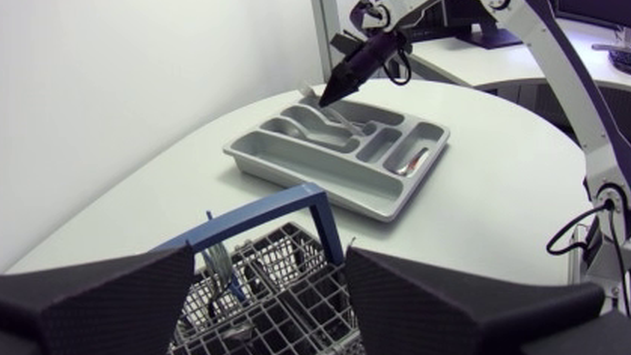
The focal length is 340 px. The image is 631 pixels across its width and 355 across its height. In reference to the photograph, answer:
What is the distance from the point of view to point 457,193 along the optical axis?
528 mm

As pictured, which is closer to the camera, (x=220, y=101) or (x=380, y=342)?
(x=380, y=342)

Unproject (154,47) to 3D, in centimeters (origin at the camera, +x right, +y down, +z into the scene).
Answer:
(-39.0, -32.1, 72.7)

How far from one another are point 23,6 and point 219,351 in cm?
71.1

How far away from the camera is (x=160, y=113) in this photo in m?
0.792

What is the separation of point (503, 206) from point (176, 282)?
0.523 meters

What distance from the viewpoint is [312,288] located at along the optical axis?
0.275m

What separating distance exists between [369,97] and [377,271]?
85.4cm

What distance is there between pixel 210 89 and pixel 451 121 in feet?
2.123

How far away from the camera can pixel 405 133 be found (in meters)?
0.637

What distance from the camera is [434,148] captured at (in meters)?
0.590

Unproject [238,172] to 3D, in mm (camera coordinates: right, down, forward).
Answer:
(-154, -10, 676)

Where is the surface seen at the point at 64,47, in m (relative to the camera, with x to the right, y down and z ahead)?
(-0.519, -0.272, 0.532)

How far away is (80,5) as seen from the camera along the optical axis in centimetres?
53.4

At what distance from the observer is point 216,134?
837 millimetres

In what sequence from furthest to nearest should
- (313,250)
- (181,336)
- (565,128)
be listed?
(565,128) > (313,250) > (181,336)

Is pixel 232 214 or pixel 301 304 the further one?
pixel 301 304

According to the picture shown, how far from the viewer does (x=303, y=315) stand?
0.879ft

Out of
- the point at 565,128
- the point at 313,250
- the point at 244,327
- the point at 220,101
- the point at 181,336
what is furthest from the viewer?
the point at 565,128

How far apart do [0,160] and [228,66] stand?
68.1 cm

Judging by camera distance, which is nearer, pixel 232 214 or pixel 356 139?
pixel 232 214

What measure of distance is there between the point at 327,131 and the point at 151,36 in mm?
488

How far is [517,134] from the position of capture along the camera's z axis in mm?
639
